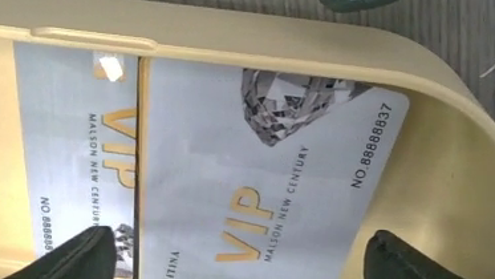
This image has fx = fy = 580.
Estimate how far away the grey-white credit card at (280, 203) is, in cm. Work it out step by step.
Real size ≈ 6.3 cm
Edge pixels: (140, 187), (364, 214)
Apparent size = √((364 - 140)² + (214 - 187)²) = 226 px
Distance = focal length · real size / apparent size = 580 · 6.3 / 226 = 16.2 cm
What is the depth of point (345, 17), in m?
0.147
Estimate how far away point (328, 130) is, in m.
0.147
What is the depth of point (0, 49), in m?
0.158
